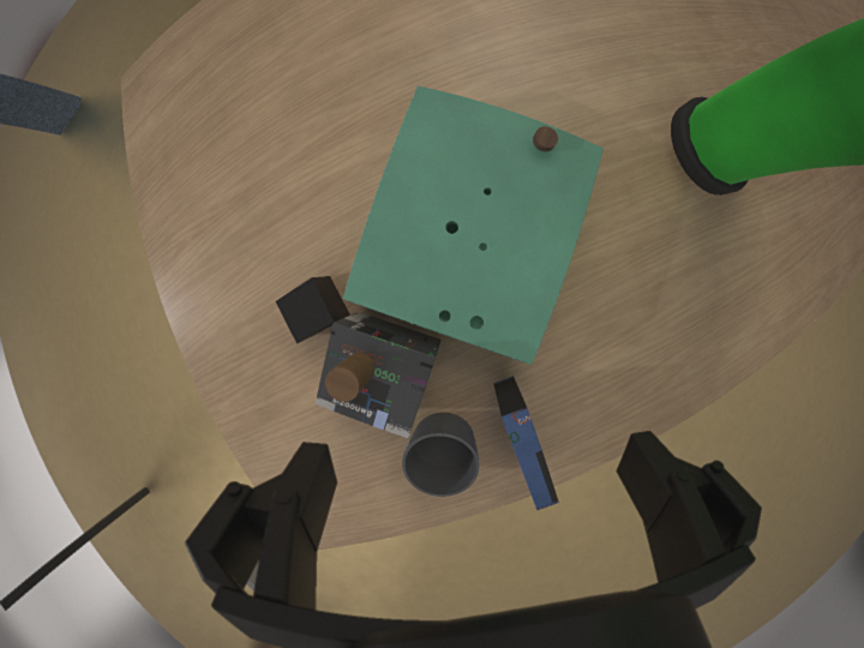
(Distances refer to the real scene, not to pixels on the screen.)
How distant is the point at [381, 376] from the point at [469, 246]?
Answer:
97 mm
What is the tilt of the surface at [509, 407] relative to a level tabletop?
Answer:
89 degrees
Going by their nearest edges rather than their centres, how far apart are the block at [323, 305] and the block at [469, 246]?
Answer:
17 mm
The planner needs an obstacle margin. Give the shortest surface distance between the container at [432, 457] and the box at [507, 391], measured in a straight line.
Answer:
27 mm
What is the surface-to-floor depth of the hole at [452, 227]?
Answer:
13 mm
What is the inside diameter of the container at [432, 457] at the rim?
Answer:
52 mm
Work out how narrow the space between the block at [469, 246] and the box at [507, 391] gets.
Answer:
22 mm
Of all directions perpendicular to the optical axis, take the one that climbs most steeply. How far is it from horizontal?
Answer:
11 degrees
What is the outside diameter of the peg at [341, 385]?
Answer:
20 mm
